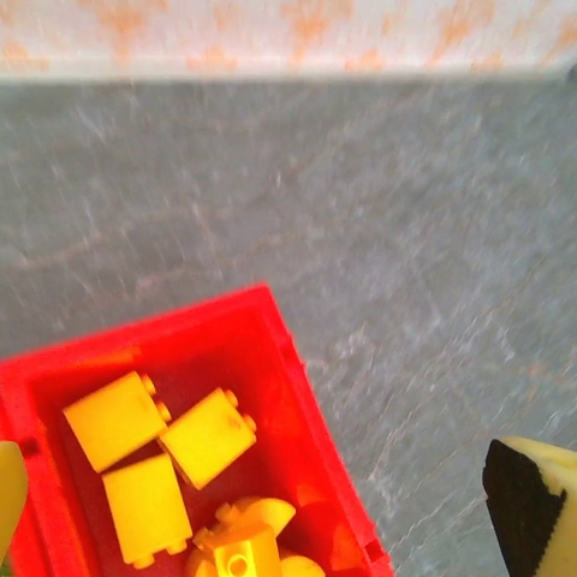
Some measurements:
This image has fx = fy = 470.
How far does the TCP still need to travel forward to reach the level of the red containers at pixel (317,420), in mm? Close to 93 mm.
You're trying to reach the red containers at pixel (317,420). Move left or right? Right!
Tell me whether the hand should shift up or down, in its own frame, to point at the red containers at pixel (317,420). The gripper should go down.
